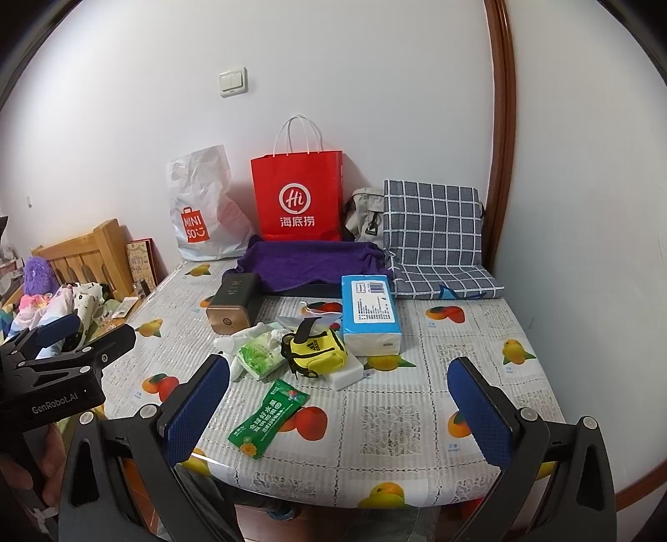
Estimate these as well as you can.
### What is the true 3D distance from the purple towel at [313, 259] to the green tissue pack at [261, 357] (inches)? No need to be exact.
14 inches

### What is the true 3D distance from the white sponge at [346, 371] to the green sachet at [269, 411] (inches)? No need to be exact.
5 inches

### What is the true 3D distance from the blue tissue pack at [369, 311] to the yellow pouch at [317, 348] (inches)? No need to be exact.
4 inches

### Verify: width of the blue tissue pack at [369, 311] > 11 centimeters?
No

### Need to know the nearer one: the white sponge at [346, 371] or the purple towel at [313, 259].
The white sponge

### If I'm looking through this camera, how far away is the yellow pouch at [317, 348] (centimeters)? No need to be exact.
36 centimeters

